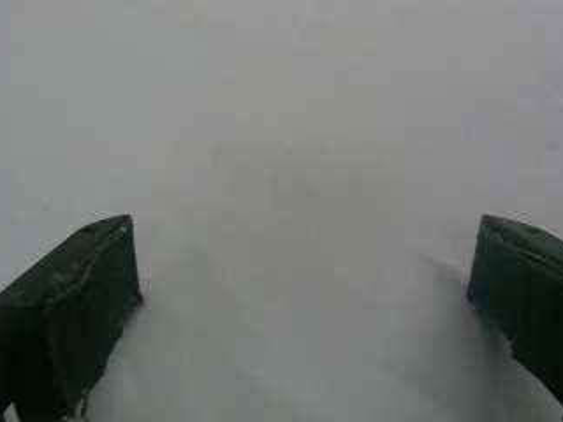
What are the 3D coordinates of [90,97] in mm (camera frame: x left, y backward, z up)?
(76, -148, 45)

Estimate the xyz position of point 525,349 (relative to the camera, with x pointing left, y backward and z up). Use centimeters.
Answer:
(-4.5, -7.2, -2.6)

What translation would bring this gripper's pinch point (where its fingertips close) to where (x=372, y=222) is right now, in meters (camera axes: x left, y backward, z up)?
(-0.021, -0.003, 0.003)

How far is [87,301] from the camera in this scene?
66 millimetres

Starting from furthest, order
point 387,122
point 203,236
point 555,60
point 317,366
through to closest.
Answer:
point 555,60, point 387,122, point 203,236, point 317,366

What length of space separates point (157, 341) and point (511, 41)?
0.635ft

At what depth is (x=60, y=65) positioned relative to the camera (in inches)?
6.34

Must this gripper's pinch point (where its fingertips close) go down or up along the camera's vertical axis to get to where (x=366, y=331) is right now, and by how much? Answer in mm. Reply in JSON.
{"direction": "down", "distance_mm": 24}

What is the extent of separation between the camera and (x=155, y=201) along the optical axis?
0.118 meters

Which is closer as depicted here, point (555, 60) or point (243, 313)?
point (243, 313)

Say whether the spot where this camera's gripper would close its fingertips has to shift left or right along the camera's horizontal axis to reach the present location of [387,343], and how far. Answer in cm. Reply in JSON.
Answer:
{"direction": "right", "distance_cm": 2.0}

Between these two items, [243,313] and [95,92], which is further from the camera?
[95,92]

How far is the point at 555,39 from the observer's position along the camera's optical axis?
17.8cm

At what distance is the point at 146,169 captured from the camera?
0.126 metres

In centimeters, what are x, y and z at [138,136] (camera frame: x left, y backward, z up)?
(5.1, -13.5, 2.7)

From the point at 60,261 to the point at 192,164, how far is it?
67mm

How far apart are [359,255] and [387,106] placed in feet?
0.225

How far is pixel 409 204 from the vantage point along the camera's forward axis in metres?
0.119

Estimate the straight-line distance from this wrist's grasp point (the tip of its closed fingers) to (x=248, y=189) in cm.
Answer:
2.3

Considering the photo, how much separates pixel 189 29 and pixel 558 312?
0.180 m

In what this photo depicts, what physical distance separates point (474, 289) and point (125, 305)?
0.084 meters

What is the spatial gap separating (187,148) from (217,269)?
0.161 feet

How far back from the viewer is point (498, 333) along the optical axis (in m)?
0.097

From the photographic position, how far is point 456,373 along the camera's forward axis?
0.090 meters

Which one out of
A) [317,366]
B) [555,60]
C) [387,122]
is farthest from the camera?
[555,60]

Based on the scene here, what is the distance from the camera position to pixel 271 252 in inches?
4.26

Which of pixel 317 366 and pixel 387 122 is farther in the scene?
pixel 387 122
